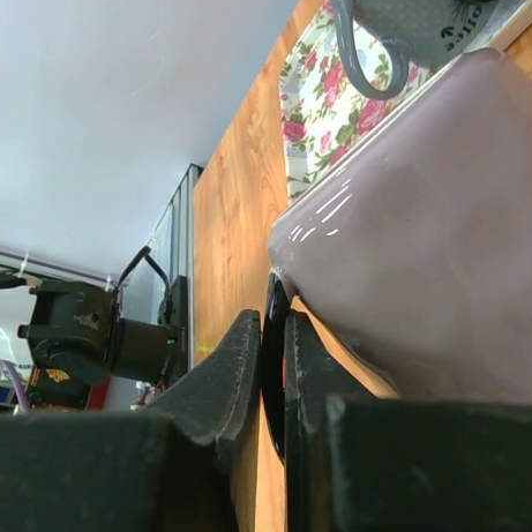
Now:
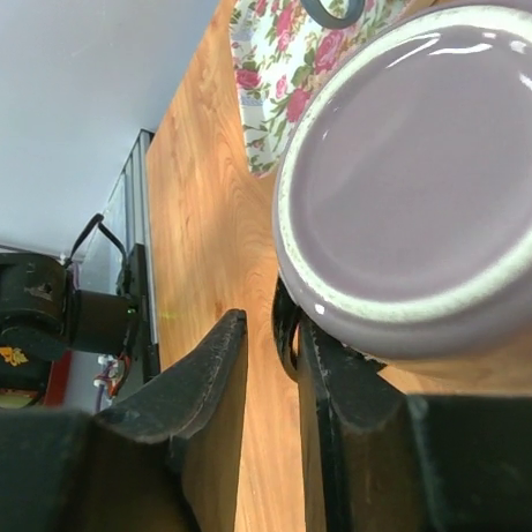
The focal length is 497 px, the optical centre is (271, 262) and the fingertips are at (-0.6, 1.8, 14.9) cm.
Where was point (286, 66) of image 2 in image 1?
[331, 122]
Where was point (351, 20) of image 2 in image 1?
[393, 92]
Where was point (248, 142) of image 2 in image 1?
[291, 193]
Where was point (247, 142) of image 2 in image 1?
[290, 193]
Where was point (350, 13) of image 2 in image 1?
[393, 85]
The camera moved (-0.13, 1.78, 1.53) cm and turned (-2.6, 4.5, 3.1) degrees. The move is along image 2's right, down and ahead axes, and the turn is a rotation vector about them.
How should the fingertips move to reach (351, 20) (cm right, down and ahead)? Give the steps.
In image 1: (393, 92)
Lens distortion: small
With the camera's turn undone = (393, 92) rotated by (2.6, -4.5, -3.1) degrees = (344, 64)
Parallax in y = 64 − 20 = 44 px
Pixels from centre = 64 − 262 = -198 px
Depth = (focal length × move down − pixels from centre × move ahead) / parallax = (497 × 1.78 − (-198) × 1.53) / 44 = (884.66 − (-302.94)) / 44 = 1187.6 / 44 = 27.0 cm
Right of the camera ≈ 4.4 cm
Down from the camera ≈ -13.3 cm
Offset = (right, down, depth) − fingertips = (4.4, -13.3, 27.0) − (-0.6, 1.8, 14.9) = (5.0, -15.1, 12.1) cm
Between the fingers? no
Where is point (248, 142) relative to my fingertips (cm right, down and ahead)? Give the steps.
In image 1: (291, 193)
Lens distortion: small
With the camera's turn undone = (291, 193) rotated by (2.6, -4.5, -3.1) degrees = (248, 170)
Parallax in y = 170 − 142 = 28 px
Pixels from centre = 170 − 262 = -92 px
Depth = (focal length × move down − pixels from centre × move ahead) / parallax = (497 × 1.78 − (-92) × 1.53) / 28 = (884.66 − (-140.76)) / 28 = 1025.42 / 28 = 36.6 cm
Right of the camera = (x − centre x) × depth / focal length = (248 − 271) × 36.6 / 497 = -1.7 cm
Down from the camera = (y − centre y) × depth / focal length = (142 − 262) × 36.6 / 497 = -8.8 cm
Offset = (right, down, depth) − fingertips = (-1.7, -8.8, 36.6) − (-0.6, 1.8, 14.9) = (-1.1, -10.6, 21.7) cm
Between the fingers? no
